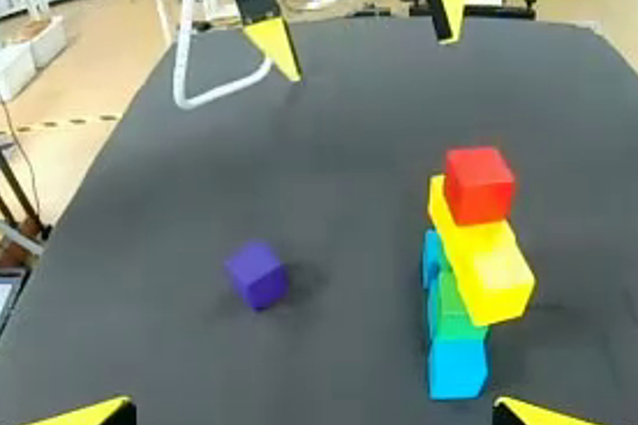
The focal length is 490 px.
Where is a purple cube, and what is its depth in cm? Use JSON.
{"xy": [257, 273], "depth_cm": 32.9}
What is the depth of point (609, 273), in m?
0.336
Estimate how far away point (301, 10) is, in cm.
278.1
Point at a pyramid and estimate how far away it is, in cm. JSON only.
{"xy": [461, 276], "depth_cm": 25.8}
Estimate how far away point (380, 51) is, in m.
0.610
